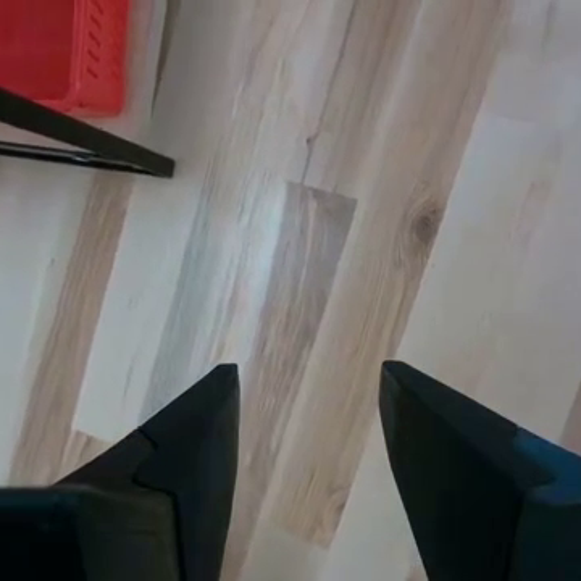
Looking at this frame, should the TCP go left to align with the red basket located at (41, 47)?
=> Yes
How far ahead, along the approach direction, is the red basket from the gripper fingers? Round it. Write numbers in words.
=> Twenty-three centimetres
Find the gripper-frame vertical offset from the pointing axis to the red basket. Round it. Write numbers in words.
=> Up: nine centimetres
